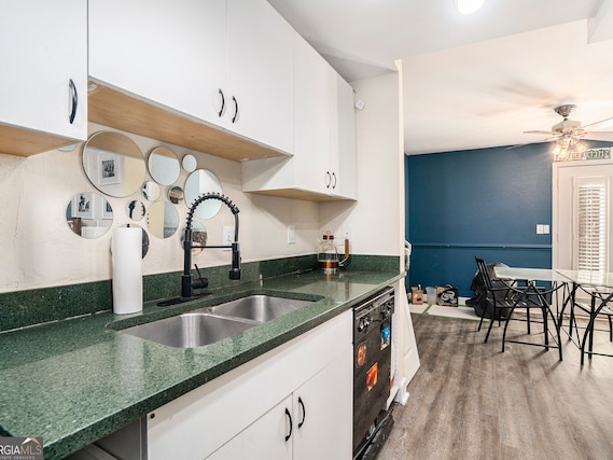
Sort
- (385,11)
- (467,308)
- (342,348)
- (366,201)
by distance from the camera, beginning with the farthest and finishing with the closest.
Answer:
(467,308) → (366,201) → (385,11) → (342,348)

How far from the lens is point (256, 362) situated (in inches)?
35.1

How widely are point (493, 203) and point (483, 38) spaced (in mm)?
3649

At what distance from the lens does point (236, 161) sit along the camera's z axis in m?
1.78

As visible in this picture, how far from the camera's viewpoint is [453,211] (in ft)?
16.8

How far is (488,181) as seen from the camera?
4894 mm

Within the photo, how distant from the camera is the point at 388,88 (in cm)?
225

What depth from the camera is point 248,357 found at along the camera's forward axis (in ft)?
2.73

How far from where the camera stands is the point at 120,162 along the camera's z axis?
125cm

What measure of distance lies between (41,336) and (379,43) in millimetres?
2070

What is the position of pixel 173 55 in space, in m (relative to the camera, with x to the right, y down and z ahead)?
(-0.43, -0.56, 1.06)

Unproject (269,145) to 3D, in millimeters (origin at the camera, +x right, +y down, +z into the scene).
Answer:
(-167, -389, 1504)

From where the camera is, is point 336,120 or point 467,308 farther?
point 467,308

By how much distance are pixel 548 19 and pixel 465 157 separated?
12.1 feet

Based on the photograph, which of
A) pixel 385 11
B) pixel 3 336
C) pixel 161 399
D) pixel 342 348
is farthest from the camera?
pixel 385 11

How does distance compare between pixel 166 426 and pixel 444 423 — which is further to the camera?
pixel 444 423

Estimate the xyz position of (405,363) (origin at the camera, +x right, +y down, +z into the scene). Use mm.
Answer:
(779, 1045, 2496)

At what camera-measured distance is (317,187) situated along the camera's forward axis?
187 centimetres

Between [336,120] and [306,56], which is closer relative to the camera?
[306,56]

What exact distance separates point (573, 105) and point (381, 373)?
336cm

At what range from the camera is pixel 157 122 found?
1178 mm

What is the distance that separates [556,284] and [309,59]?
4.54 meters

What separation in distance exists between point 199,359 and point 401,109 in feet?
6.95
